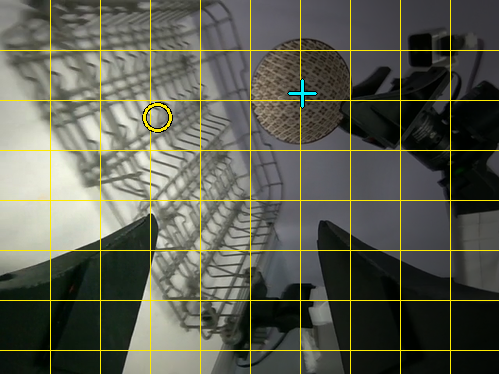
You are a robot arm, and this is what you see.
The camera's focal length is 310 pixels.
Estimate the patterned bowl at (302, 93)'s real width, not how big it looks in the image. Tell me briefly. I'd put it at 4.0 inches.
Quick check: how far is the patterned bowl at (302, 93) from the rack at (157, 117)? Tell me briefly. ~10.4 inches
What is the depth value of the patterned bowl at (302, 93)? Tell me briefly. Looks like 13.0 inches.
